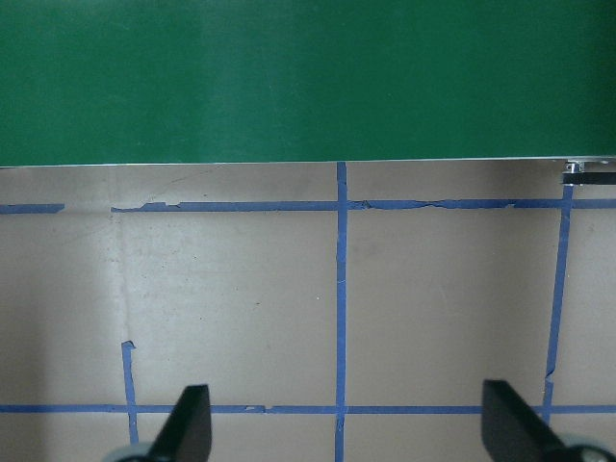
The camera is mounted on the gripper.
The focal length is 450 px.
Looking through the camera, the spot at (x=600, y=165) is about 42.5 centimeters away.
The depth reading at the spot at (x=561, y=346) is 50.4 centimeters.
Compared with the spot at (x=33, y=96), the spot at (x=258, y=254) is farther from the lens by 9.9 centimeters.
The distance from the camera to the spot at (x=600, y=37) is 37.9 centimeters.
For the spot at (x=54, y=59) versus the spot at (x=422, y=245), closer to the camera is the spot at (x=54, y=59).
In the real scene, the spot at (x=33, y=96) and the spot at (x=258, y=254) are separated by 25.7 centimeters, point to point.
